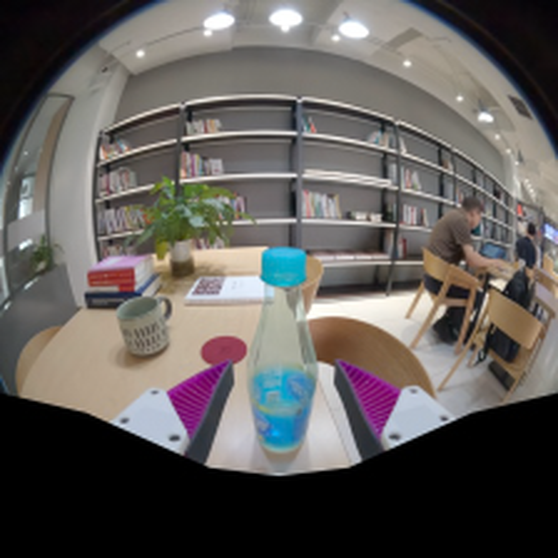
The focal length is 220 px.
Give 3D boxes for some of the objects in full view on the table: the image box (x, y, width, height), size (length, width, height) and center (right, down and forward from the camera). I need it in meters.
clear bottle: [247, 247, 69, 206]; [0.055, 0.035, 0.228]; [0.002, 0.096, 0.169] m

